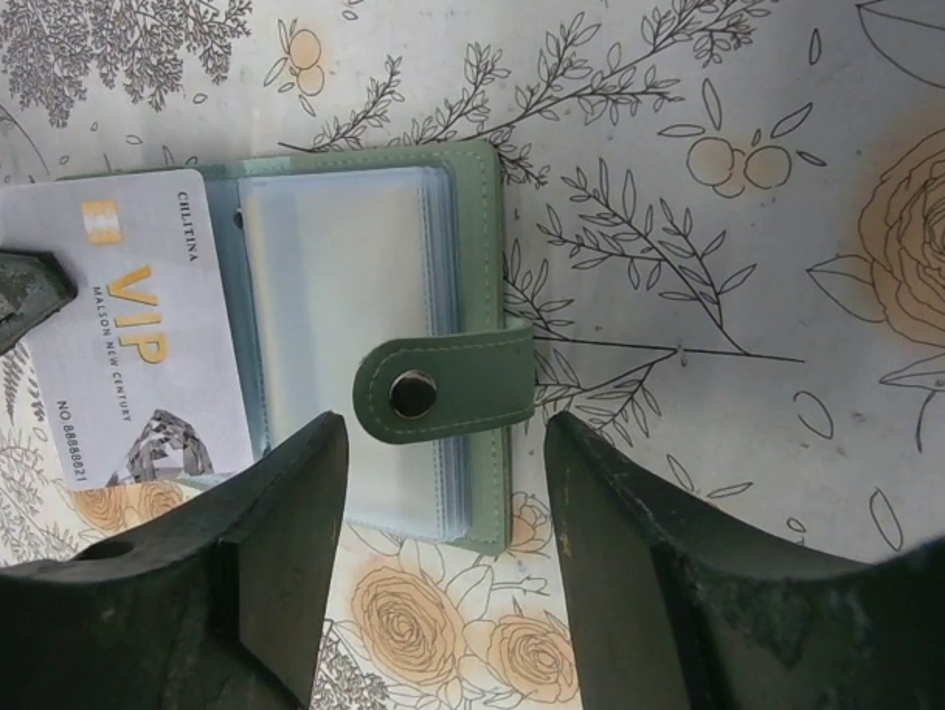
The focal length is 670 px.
| fingertip-to-pale VIP card distance | 0.094m |
